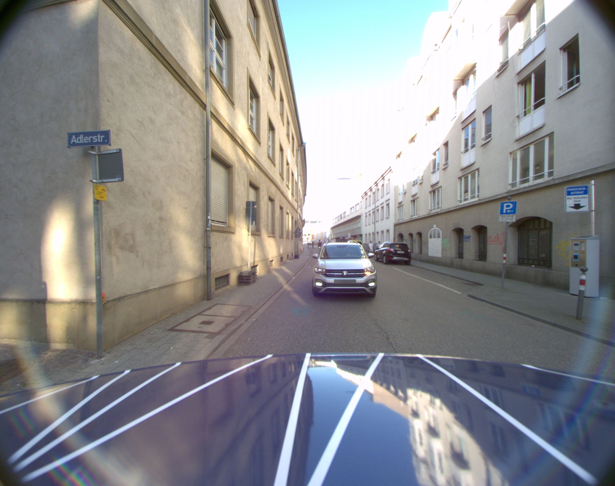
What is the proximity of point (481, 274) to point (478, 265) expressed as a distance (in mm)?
463

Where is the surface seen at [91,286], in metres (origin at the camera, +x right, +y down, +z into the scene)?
(-2.86, 0.54, 2.85)

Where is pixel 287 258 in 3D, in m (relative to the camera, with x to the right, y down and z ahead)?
(-1.73, 1.06, 17.32)

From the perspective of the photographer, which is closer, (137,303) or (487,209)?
(137,303)

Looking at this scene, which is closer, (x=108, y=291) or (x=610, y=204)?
(x=108, y=291)

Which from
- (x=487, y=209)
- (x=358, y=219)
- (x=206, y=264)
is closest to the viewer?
(x=206, y=264)

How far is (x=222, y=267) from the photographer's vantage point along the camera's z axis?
6542 mm

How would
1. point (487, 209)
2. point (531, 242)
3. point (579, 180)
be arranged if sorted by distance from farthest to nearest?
point (487, 209), point (531, 242), point (579, 180)

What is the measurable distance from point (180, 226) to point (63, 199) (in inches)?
71.8

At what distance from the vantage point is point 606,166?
5793 mm

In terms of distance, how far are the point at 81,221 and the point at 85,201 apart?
282mm

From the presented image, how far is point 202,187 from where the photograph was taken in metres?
5.39

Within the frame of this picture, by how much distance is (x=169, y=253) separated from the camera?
433 centimetres

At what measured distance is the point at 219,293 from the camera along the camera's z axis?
21.3 feet

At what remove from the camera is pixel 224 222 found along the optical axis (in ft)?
22.9

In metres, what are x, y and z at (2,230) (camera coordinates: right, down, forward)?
(-4.38, -0.22, 3.09)

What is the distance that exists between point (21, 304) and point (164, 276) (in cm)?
174

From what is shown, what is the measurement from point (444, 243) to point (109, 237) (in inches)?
611

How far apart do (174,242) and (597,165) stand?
36.3 ft

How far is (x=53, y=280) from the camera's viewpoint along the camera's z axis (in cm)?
300

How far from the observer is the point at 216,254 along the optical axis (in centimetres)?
619

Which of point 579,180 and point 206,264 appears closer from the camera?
point 206,264

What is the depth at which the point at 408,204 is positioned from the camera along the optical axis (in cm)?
1950
